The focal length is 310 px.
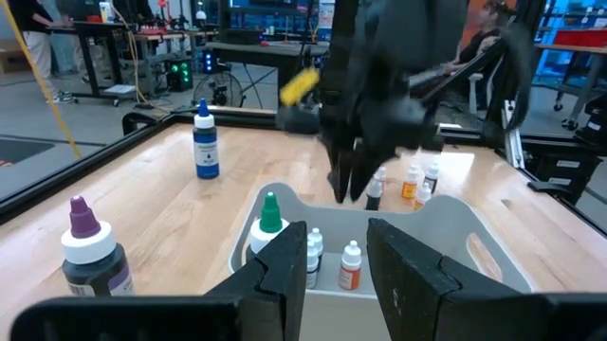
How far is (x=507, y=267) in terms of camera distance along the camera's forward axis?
0.210m

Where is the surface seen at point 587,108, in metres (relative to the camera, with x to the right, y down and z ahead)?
(0.612, -0.141, 0.661)

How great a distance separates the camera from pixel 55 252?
302 millimetres

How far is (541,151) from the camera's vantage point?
0.650 meters

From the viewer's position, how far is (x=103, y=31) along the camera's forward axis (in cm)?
340.8

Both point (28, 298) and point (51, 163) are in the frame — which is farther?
point (51, 163)

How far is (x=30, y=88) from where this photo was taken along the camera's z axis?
13.659 feet

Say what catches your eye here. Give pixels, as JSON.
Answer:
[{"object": "green-topped bottle", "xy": [270, 213]}]

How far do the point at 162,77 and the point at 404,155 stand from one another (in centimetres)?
388.7

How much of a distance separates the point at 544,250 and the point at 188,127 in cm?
65.0

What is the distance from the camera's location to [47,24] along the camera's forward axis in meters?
3.201

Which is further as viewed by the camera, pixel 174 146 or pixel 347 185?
pixel 174 146

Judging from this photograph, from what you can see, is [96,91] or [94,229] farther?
[96,91]

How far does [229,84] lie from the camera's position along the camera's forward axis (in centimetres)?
341.2

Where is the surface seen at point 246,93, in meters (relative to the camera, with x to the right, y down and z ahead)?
(-0.694, -0.928, 3.550)

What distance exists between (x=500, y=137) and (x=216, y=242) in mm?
608

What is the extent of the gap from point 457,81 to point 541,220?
33.0 cm

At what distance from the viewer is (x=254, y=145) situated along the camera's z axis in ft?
1.970
